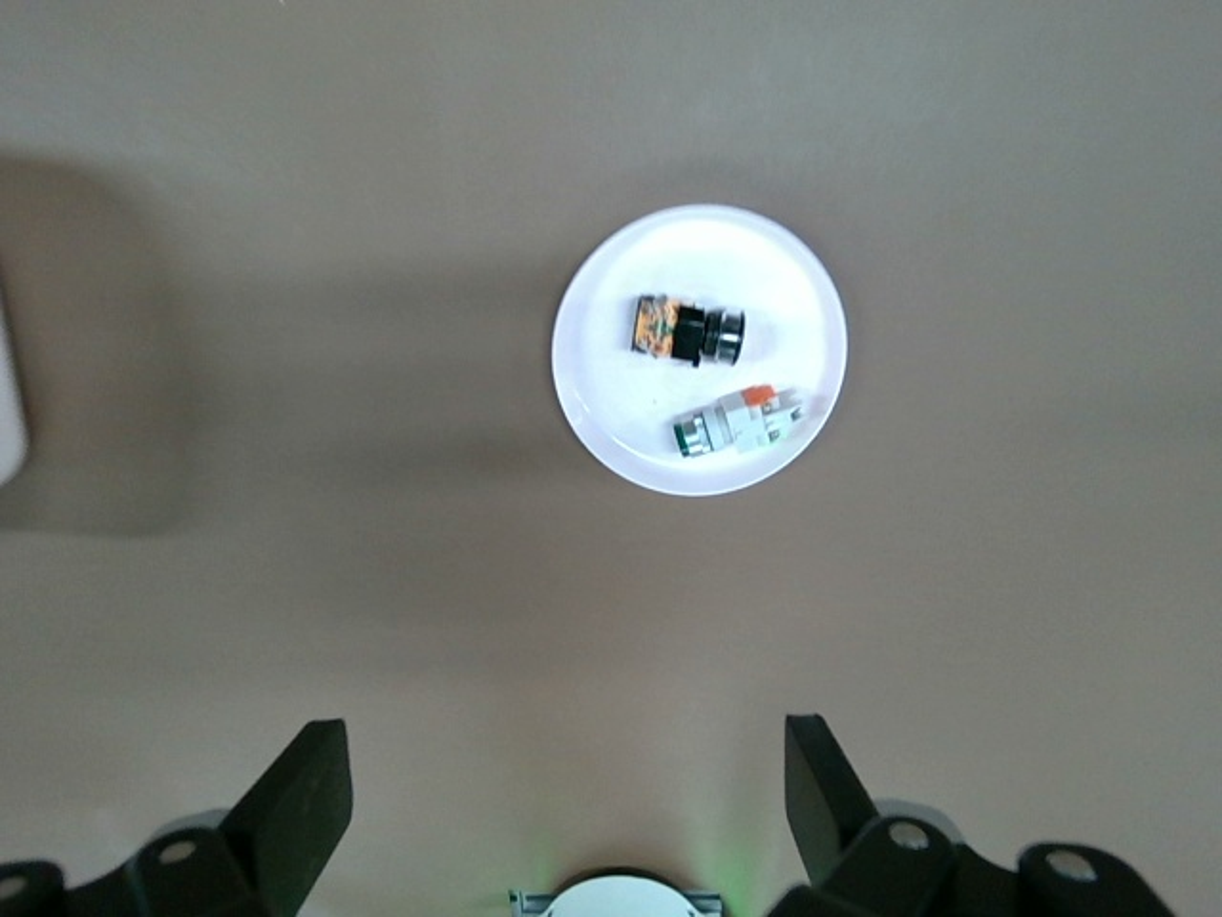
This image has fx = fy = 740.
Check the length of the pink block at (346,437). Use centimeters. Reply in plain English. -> This photo doesn't show any pink block.
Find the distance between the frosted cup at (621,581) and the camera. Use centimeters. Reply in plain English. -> I'd need a view that shows the frosted cup, and this one doesn't.
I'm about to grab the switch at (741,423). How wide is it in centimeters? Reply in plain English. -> The switch at (741,423) is approximately 3.8 cm in width.
